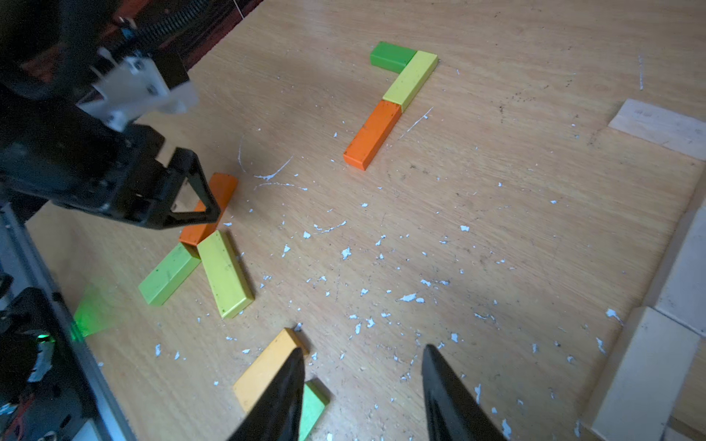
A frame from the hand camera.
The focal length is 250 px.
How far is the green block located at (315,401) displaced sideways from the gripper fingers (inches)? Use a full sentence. The side offset from the fingertips to the green block located at (315,401) works out to 1.3 in left.
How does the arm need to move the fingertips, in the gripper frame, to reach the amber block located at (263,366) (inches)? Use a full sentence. The gripper-frame move from the fingertips to the amber block located at (263,366) is 3.1 in left, 4.3 in down and 2.8 in forward.
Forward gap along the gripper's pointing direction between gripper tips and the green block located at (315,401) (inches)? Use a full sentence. Ignoring sideways offset, the green block located at (315,401) is ahead of the fingertips along the approach axis by 2.0 in.
